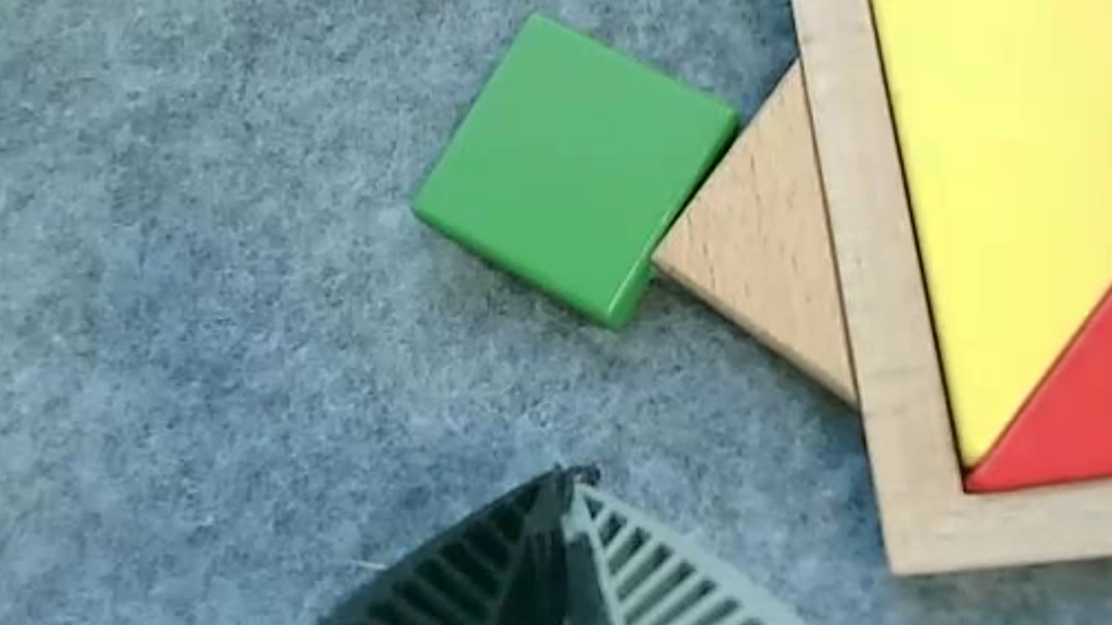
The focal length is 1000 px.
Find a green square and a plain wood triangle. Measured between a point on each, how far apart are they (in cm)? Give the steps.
Green square: at (574, 169), depth ≈ 14.5 cm
Plain wood triangle: at (767, 253), depth ≈ 13.7 cm
Offset in the image plane ≈ 3.0 cm
Depth offset = 14.5 - 13.7 = 0.8 cm
Straight-line distance = √(offset in the image plane² + depth offset²) = √(3.0² + 0.8²) = 3.1 cm
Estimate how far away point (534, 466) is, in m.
0.150
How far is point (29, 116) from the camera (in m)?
0.188
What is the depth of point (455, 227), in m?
0.148
